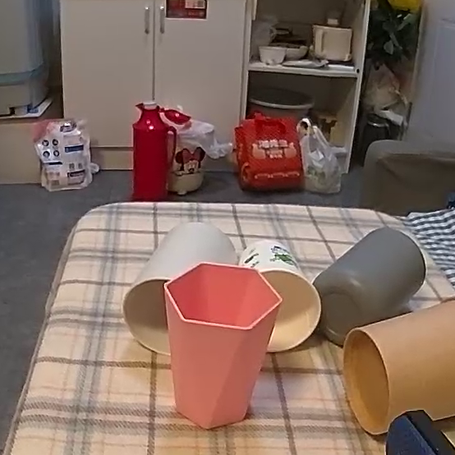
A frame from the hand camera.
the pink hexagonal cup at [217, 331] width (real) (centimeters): 6
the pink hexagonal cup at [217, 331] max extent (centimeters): 10
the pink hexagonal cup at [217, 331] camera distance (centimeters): 27
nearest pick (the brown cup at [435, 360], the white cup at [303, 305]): brown cup
